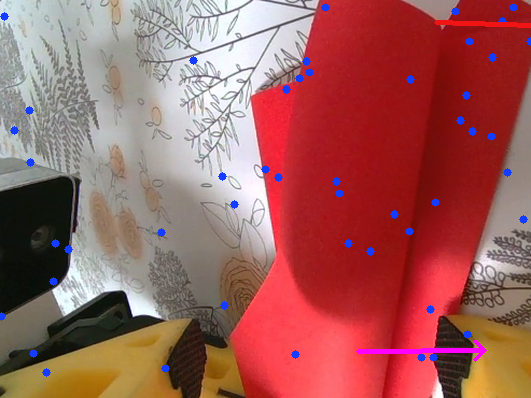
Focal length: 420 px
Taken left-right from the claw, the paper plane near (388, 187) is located 1.4 cm right.
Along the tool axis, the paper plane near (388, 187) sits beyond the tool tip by 0.7 cm.
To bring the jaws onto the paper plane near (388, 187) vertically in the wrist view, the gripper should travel 3.3 cm up.
